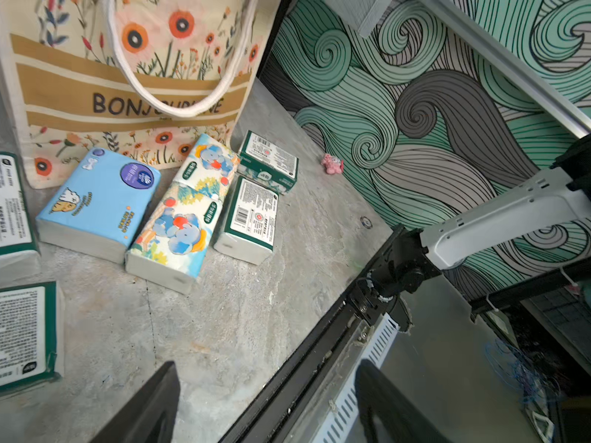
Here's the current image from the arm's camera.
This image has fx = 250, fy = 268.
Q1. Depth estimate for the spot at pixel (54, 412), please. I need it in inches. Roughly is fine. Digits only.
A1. 9

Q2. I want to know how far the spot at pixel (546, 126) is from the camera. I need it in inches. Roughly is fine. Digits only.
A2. 25

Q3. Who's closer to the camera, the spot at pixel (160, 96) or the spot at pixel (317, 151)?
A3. spot at pixel (160, 96)

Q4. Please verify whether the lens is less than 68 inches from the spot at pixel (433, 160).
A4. yes

